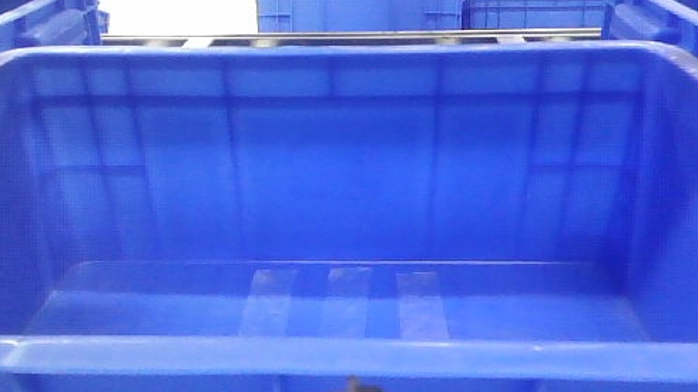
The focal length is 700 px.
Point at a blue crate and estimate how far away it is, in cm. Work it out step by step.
Pixel: (349, 0)
Endpoints: (257, 2), (462, 0)
Span in the image = sqrt((462 - 257)^2 + (2 - 0)^2) = 205 px
Actual span ≈ 42.3 cm
Depth = focal length * actual span / span in the image = 700 * 42.3 / 205 = 144.4 cm
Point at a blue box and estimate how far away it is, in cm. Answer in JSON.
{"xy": [574, 10], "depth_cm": 175.9}
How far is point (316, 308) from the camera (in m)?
0.48
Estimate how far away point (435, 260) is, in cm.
51.9
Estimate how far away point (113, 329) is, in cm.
46.2
